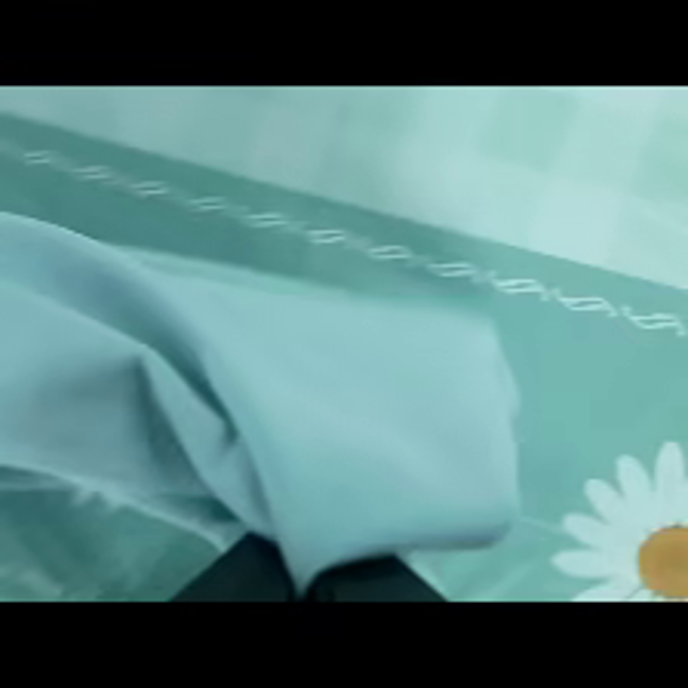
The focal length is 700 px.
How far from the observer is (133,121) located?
40.1 cm

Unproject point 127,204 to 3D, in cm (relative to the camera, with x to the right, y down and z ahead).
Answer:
(-9.6, -10.0, 39.7)

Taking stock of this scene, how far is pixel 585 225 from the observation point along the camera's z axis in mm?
370

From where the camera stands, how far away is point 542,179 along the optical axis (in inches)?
14.67

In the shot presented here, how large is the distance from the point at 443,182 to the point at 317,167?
69 mm

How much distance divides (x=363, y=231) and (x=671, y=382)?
178 mm

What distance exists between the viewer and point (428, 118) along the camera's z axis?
14.99 inches

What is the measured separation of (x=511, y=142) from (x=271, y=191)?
5.15 inches

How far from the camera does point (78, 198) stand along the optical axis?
0.40 metres

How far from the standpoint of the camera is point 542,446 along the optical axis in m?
0.38

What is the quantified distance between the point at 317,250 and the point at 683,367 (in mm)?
200

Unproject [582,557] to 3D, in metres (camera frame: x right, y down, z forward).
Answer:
(0.151, 0.093, 0.376)

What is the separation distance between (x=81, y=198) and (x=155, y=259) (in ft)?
0.18

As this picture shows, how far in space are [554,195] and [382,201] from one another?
9.0 cm

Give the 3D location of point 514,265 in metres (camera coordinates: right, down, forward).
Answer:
(0.115, -0.062, 0.376)

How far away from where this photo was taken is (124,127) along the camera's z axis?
1.319 feet

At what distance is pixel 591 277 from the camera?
37.0 cm

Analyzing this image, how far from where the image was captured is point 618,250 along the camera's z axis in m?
0.37
